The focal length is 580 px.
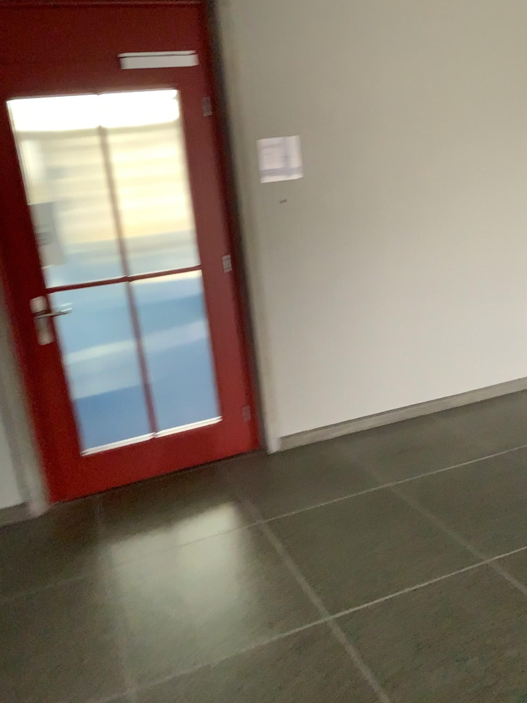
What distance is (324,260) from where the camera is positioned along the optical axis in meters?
3.28

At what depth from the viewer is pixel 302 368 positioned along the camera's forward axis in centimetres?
336

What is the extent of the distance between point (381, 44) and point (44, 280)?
2142 mm

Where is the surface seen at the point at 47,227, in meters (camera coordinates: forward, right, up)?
(2.79, -1.03, 0.55)

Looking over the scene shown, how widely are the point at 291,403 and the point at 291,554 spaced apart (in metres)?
1.11

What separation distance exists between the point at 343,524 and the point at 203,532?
24.7 inches

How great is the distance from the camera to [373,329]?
137 inches

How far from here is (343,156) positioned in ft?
10.5

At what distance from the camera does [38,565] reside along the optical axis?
8.22 feet

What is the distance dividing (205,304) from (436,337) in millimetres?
1485

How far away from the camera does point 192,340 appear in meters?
3.16

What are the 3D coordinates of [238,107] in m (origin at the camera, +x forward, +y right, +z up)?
(2.95, -0.12, 1.20)

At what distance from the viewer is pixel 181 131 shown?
2.91 m

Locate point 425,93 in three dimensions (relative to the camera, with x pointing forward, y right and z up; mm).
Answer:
(3283, 918, 1408)

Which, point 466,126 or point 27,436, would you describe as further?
point 466,126

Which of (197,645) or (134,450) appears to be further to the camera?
(134,450)

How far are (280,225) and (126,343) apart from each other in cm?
103

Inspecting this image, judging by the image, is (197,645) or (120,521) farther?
(120,521)

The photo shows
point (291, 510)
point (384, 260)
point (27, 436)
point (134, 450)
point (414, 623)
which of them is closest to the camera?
point (414, 623)

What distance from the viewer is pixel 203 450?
3.29 metres

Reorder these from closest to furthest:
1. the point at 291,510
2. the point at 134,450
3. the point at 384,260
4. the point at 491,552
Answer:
the point at 491,552 < the point at 291,510 < the point at 134,450 < the point at 384,260

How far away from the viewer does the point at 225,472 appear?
317 cm

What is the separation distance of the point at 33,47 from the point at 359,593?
2683mm
